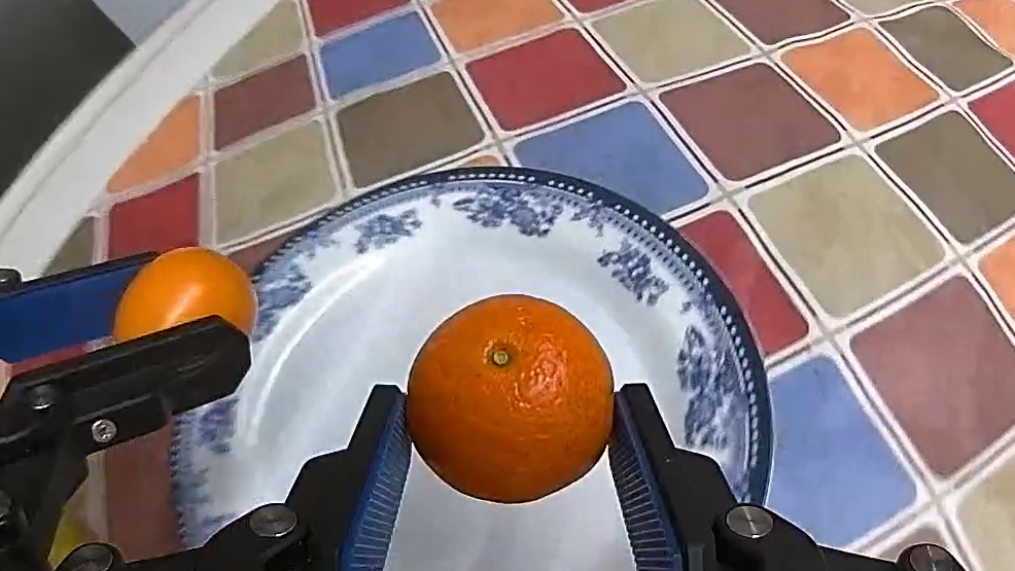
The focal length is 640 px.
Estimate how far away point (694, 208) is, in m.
0.258
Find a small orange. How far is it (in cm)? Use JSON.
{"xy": [508, 384], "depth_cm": 10.3}
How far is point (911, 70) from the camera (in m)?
0.288
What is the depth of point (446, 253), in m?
0.258
